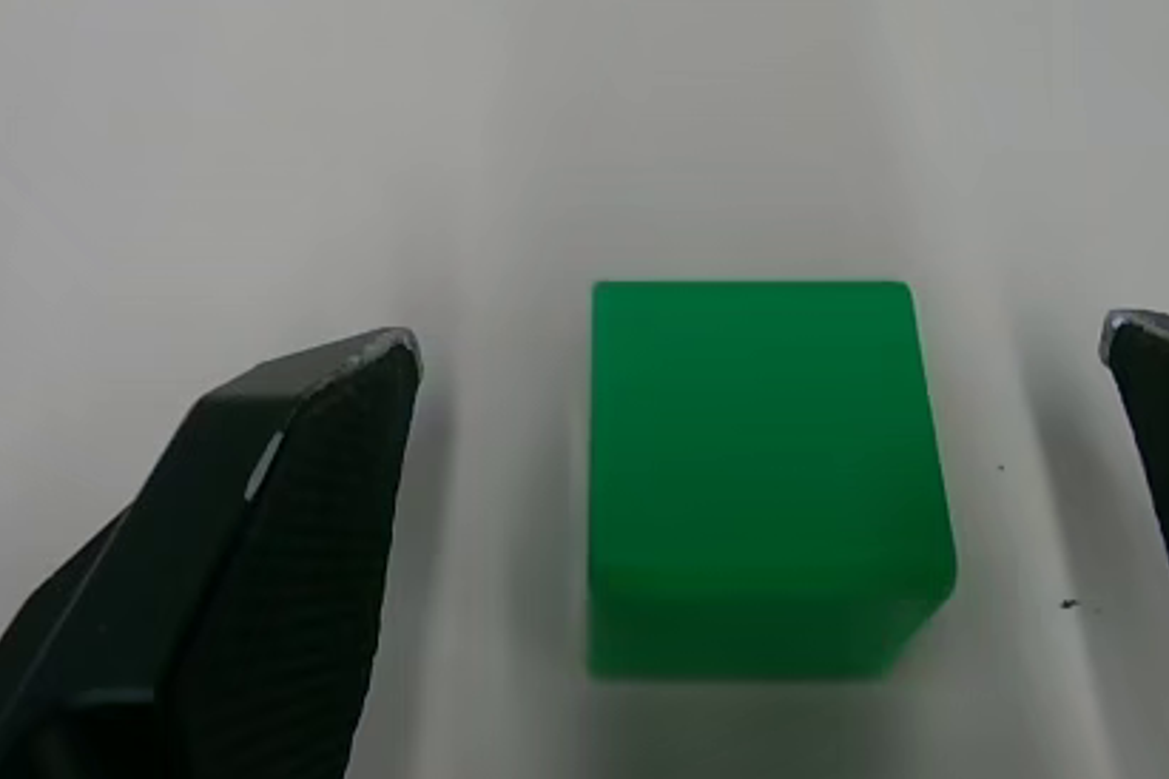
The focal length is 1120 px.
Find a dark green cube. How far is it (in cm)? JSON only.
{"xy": [763, 473], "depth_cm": 8.6}
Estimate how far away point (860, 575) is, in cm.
8.2
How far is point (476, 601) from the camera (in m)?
0.10
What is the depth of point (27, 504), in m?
0.11
